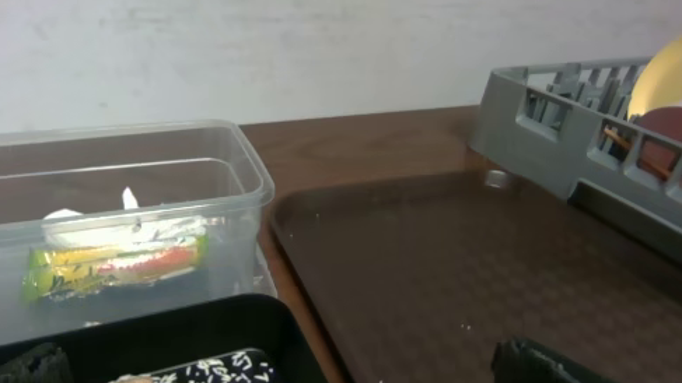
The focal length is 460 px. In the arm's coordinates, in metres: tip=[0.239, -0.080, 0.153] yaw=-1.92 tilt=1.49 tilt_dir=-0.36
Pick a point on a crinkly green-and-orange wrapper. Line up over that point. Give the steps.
Crinkly green-and-orange wrapper: at (69, 273)
Spot straight below the gripper: below the image
Offset right in the image ≈ -0.112 m
Offset up in the image ≈ 0.136 m
Image right, in the arm's axes = (cos(yaw), sin(yaw)) = (cos(-1.92), sin(-1.92)) = (-0.342, -0.940)
Image up, in the arm's axes = (-sin(yaw), cos(yaw)) = (0.940, -0.342)
Move = offset right × image right + offset up × image up = -0.112 × (-0.342, -0.940) + 0.136 × (0.940, -0.342) = (0.166, 0.059) m
Goal = tip + move = (0.239, -0.080) + (0.166, 0.059) = (0.405, -0.021) m
Length of the move = √(0.166² + 0.059²) = 0.176 m
Already lined up (within 0.02 m)? 0.176 ≥ 0.02, so no
